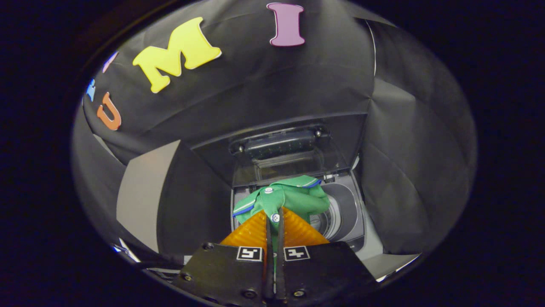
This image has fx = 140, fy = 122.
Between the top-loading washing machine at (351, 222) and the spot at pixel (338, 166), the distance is 19.2cm.
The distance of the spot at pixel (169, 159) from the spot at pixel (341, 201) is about 47.4cm.
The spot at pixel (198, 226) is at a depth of 24.3cm.
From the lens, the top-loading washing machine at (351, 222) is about 28.6cm away.
